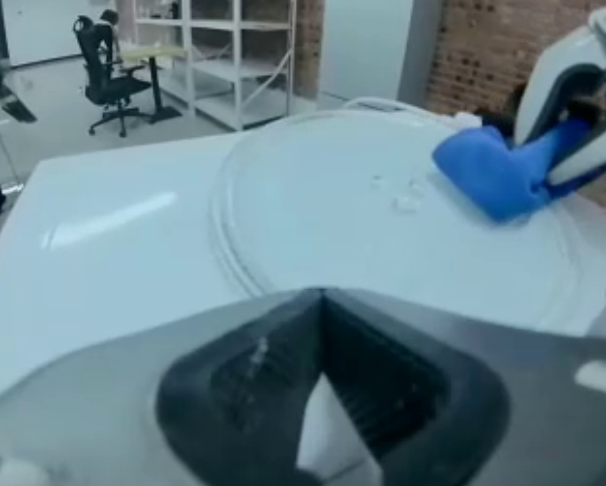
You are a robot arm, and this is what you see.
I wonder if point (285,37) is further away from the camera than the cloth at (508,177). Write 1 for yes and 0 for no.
1
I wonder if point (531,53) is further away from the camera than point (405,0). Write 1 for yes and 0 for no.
1
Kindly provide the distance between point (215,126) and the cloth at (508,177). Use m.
2.8 m
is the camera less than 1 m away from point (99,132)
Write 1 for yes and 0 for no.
0
